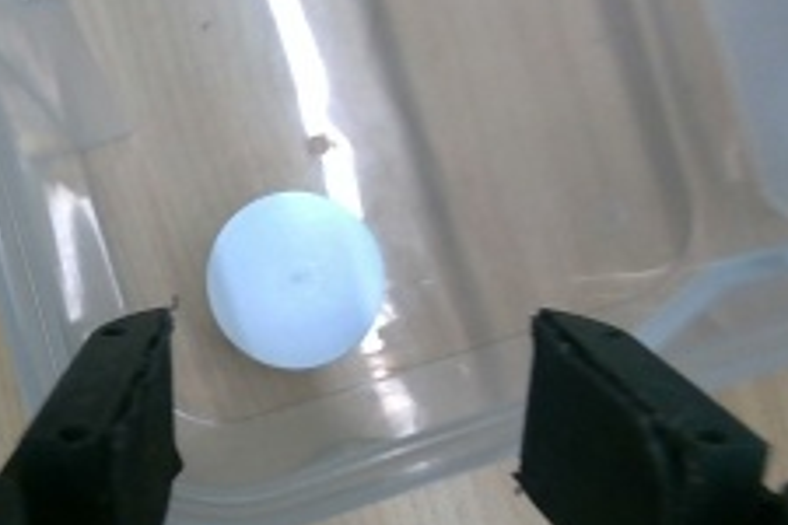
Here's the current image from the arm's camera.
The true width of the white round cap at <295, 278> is 3.9 cm.
